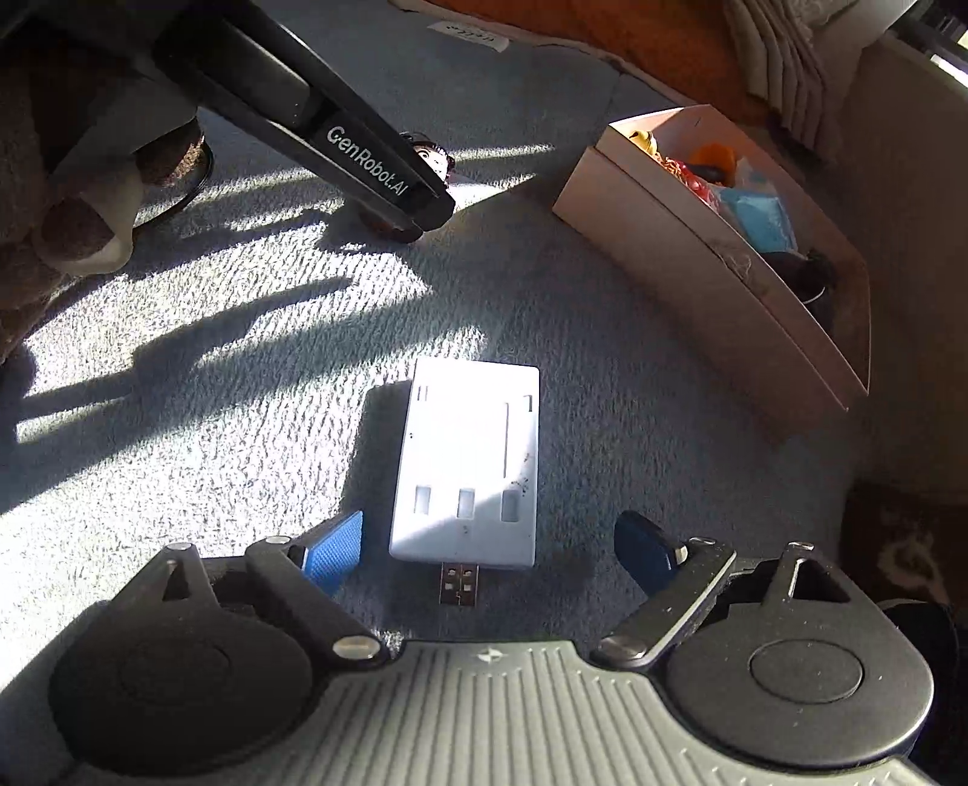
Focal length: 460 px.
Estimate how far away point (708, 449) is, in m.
0.206
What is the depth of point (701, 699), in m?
0.045
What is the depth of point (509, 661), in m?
0.055
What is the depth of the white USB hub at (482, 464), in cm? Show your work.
True span ≈ 4.0 cm
Edges: (400, 457), (537, 469)
Span in pixels = √((537 - 400)² + (469 - 457)²) = 138 px
Distance = focal length × true span / span in pixels = 460 × 4.0 / 138 = 13.3 cm
